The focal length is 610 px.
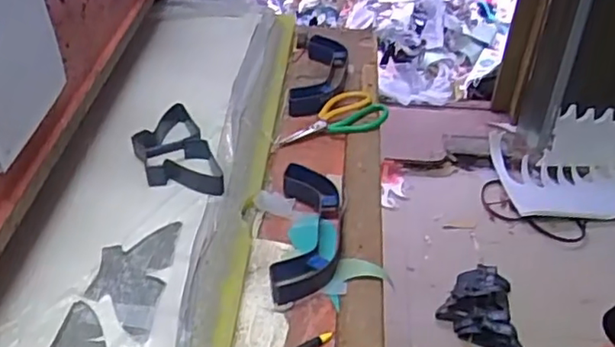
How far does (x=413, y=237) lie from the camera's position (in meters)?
2.151

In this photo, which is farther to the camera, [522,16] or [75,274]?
[522,16]

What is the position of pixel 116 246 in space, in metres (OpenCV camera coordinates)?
(-0.238, 0.091, 0.761)

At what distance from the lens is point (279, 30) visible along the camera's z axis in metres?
1.227

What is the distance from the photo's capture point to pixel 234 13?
1286 mm

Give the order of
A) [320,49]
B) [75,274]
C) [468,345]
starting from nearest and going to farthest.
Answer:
[75,274] < [320,49] < [468,345]

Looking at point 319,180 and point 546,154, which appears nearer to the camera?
point 319,180

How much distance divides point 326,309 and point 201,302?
0.487 feet

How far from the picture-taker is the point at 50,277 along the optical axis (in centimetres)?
70.9

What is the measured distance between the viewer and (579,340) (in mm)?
1828

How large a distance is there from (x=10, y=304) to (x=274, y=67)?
628mm

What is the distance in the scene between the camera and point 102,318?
676 mm

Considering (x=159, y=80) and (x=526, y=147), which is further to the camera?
(x=526, y=147)

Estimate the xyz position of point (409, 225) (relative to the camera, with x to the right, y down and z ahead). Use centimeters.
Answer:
(36.7, 18.8, 220.3)

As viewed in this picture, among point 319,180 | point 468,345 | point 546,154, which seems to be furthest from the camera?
point 546,154

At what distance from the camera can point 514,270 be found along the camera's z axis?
2033mm

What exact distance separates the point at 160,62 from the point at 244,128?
348mm

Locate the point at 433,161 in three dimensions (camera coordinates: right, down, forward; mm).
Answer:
(519, -49, 2513)

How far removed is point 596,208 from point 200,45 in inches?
70.26

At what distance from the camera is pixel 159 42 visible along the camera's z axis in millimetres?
1250

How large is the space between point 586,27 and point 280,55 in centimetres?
165.2

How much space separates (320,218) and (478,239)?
1.454m

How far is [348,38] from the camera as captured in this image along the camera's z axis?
1.252 meters
